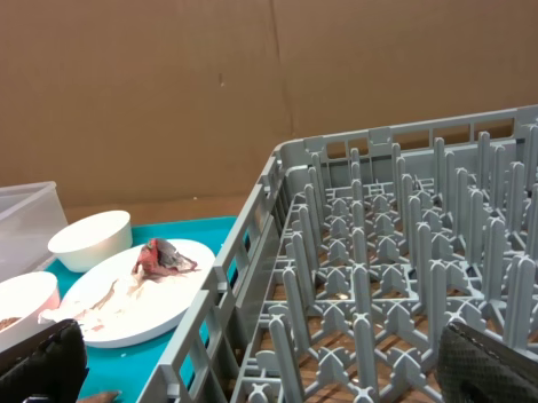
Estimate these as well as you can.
The vertical component of the teal tray @ column 121, row 366's offset from the gripper axis, in the wrist image, is 0.215 metres down.
Laterally, the teal tray @ column 121, row 366 lies away from the gripper tips by 0.132 metres left.
The gripper's remaining advance to be level with the teal tray @ column 121, row 366 is 0.182 metres.
